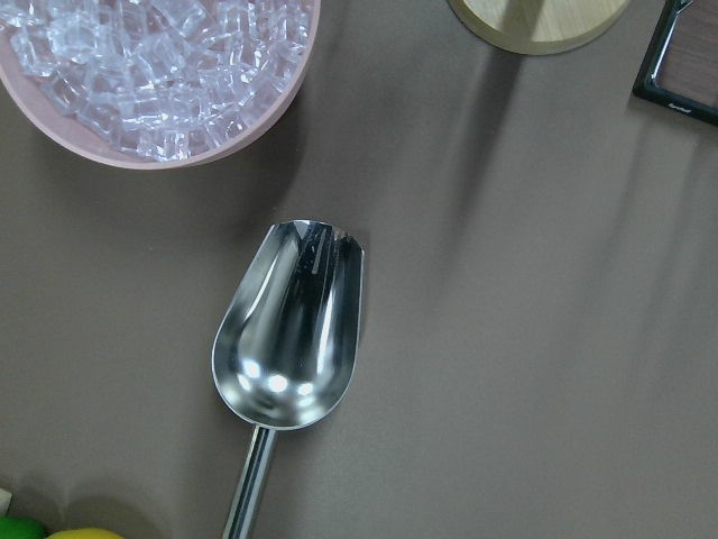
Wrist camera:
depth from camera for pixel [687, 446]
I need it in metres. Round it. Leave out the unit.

0.39

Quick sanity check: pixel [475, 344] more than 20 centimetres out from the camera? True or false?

True.

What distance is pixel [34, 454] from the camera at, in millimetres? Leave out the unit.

404

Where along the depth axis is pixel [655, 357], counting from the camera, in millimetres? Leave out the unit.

387

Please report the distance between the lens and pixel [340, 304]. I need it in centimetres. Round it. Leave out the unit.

37

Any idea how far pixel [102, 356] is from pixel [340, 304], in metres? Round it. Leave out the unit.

0.19

